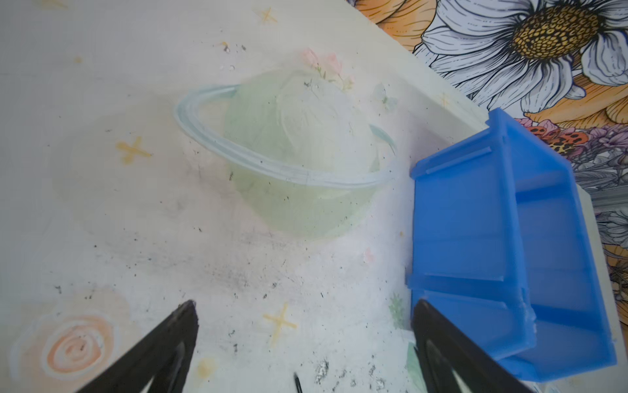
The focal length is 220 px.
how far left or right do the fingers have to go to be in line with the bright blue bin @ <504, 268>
163 mm to the right
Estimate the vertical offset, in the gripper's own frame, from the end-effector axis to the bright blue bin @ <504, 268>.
46 mm down
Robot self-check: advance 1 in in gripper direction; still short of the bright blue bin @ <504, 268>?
yes
